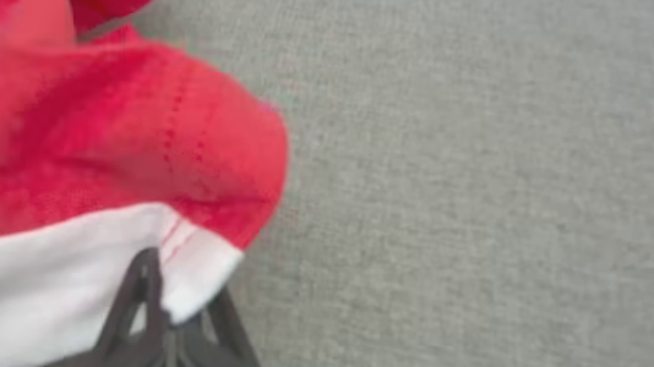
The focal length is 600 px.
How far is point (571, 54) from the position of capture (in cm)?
22.0

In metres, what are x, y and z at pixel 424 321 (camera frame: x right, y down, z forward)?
(0.022, 0.032, 0.146)

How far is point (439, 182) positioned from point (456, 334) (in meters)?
0.045

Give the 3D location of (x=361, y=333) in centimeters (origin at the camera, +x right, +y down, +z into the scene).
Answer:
(0.8, 3.4, 14.1)

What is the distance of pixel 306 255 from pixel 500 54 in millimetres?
104

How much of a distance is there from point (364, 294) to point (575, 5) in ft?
0.492

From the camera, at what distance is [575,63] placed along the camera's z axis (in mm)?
217

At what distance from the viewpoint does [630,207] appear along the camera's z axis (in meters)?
0.179

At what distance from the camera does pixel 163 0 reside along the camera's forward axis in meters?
0.210

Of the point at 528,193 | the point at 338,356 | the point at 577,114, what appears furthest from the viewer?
the point at 577,114

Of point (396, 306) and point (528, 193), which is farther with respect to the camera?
point (528, 193)

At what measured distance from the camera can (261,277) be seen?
5.73 inches

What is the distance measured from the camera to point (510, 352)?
14.5 centimetres

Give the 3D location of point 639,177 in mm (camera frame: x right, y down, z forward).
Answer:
(83, -1, 187)

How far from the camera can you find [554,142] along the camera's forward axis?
19.1 cm

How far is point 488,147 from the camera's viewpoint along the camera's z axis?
0.608 feet

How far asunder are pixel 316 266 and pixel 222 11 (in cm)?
10.6

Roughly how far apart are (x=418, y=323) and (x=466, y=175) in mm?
49

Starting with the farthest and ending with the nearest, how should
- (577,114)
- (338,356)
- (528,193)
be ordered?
(577,114), (528,193), (338,356)

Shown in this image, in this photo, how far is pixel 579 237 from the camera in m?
0.169
